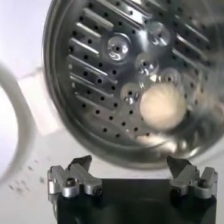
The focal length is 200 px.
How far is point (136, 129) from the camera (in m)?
0.349
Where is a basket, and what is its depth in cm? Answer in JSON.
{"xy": [100, 67], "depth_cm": 31.2}
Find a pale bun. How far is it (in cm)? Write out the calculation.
Location: (163, 105)
Endpoints: (149, 87), (175, 126)
Size in the image = sqrt((175 - 149)^2 + (126 - 87)^2) = 47 px
Actual size: about 7.4 cm
Distance from the camera = focal length * actual size / size in the image = 200 * 7.4 / 47 = 31.5 cm
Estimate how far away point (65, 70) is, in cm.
30.2
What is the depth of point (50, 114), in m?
0.254
